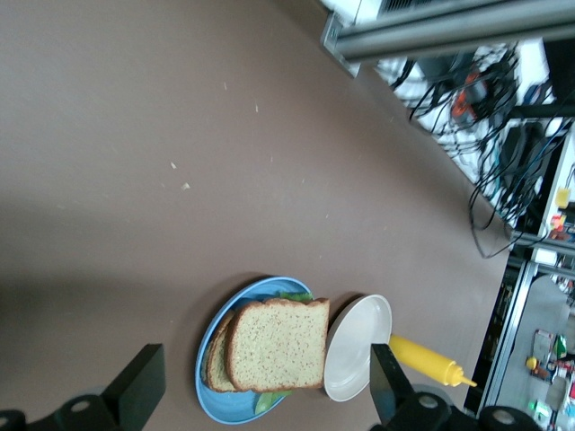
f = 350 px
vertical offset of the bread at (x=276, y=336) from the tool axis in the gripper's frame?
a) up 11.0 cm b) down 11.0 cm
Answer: b)
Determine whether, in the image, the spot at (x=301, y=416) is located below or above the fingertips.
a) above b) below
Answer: b)
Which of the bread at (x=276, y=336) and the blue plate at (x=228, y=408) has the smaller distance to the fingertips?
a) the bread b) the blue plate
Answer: a)
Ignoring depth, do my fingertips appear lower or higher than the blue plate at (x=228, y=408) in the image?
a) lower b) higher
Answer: b)
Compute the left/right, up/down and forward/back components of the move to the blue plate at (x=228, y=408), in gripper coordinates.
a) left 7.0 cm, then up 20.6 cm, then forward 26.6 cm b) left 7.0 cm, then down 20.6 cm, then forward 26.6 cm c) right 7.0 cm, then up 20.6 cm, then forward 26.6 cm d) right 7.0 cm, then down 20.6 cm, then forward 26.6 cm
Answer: b)
